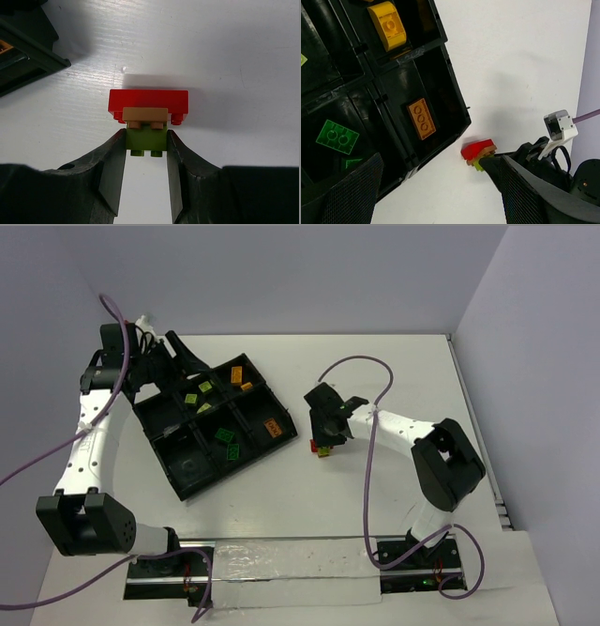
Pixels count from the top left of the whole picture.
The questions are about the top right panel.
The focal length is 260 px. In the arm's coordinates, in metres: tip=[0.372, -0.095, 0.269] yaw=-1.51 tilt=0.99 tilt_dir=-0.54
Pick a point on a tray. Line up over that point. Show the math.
Tray: pixel (444, 71)
Where the gripper would land: (324, 123)
Gap right in the image ≈ 0.158 m
Gap up in the image ≈ 0.070 m
Image right, in the arm's axes = (cos(yaw), sin(yaw)) = (cos(-1.51), sin(-1.51)) = (0.061, -0.998)
Image up, in the arm's axes = (-sin(yaw), cos(yaw)) = (0.998, 0.061)
Move = gap right * image right + gap up * image up = 0.158 * (0.061, -0.998) + 0.070 * (0.998, 0.061) = (0.079, -0.153) m
Target = tip + move = (0.372, -0.095) + (0.079, -0.153) = (0.451, -0.248) m
Distance to move = sqrt(0.079^2 + (-0.153)^2) = 0.172 m
Lined up before the move (within 0.02 m)? 0.172 >= 0.02, so no
